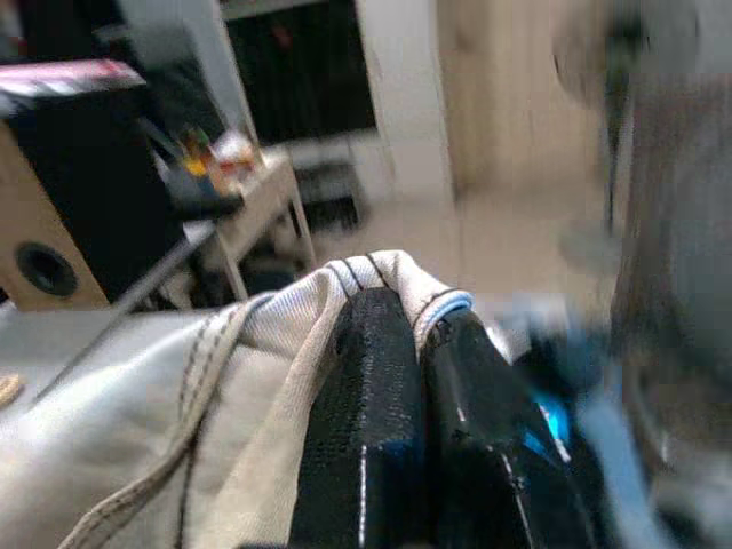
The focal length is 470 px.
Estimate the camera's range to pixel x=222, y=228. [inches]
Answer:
The camera is 43.0 in from pixel x=222, y=228.
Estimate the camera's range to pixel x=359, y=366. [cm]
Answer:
6.7 cm from the camera.
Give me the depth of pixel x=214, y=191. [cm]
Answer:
It's about 114.0 cm away.
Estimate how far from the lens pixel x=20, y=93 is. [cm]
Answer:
68.2 cm from the camera.
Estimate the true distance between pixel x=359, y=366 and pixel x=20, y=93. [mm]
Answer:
I'd say 850 mm.
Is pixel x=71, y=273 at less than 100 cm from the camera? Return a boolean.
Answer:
true
